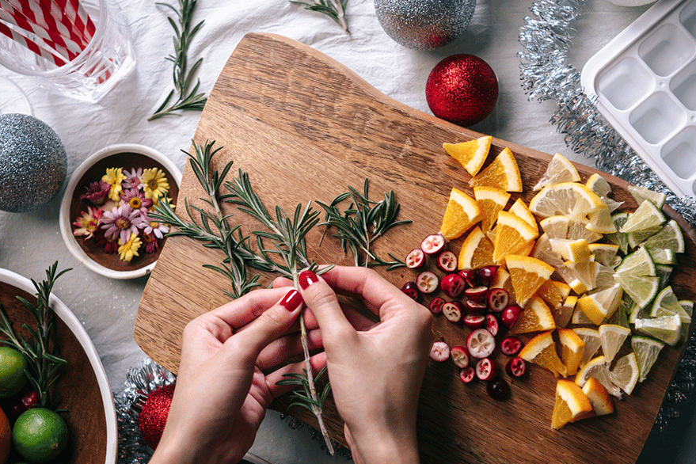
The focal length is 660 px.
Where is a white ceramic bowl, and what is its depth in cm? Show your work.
Pixel: (76, 207)
Edge pixels: (94, 271), (127, 143)
Span in pixels = sqrt((127 - 94)**2 + (271 - 143)**2) = 132 px
Physical span ~ 9.8 cm
Distance = focal length * physical span / span in pixels = 660 * 9.8 / 132 = 49.0 cm
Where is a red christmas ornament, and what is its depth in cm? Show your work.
Pixel: (462, 89)
Edge pixels: (424, 91), (497, 88)
Span in pixels = sqrt((497 - 424)**2 + (91 - 88)**2) = 73 px
Physical span ~ 5.1 cm
Distance = focal length * physical span / span in pixels = 660 * 5.1 / 73 = 46.1 cm
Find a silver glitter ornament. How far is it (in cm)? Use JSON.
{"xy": [13, 162], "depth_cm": 44.7}
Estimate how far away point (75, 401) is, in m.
0.452
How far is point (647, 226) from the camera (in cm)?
41.3
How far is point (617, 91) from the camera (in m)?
0.483
